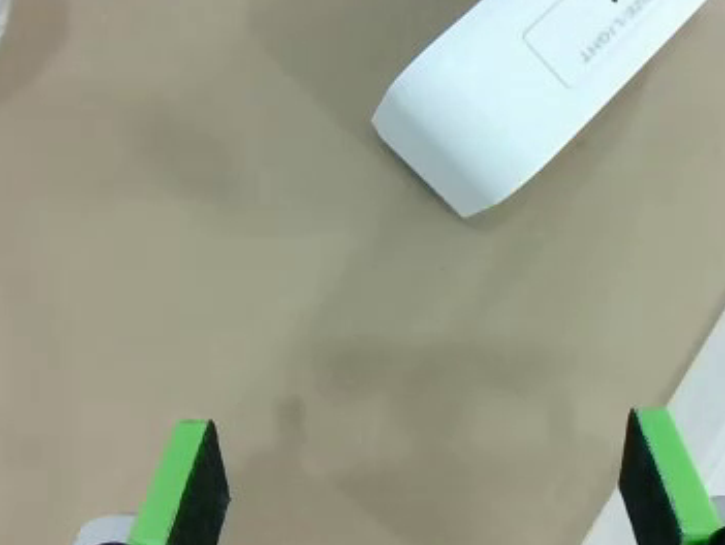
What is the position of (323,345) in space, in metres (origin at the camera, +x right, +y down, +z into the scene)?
(-0.014, 0.026, 0.265)

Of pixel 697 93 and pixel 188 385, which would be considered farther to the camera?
pixel 697 93

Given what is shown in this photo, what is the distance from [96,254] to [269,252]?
6.3 centimetres

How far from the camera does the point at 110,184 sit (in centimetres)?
26.3

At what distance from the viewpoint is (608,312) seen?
0.900 ft

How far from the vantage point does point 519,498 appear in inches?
10.49

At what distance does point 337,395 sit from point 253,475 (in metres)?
0.042

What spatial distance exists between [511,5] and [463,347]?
0.122 m

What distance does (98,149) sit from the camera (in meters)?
0.263

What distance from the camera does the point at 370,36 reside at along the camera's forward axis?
0.901 feet

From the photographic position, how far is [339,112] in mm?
271

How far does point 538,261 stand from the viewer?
0.273 metres

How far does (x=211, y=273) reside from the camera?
26.3cm

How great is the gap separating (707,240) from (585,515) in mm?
118

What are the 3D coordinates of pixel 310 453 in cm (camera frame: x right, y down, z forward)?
(-1.9, 6.4, 26.2)

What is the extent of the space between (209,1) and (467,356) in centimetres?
16.4

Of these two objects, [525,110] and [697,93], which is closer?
[525,110]

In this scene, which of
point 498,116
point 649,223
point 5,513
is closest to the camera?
point 498,116

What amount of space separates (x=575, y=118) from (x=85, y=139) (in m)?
0.172

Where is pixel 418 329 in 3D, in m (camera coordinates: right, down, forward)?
(0.020, 0.020, 0.268)

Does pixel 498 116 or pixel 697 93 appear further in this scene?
pixel 697 93

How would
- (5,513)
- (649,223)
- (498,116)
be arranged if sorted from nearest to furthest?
(498,116) < (5,513) < (649,223)

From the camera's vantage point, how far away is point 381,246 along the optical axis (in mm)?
269
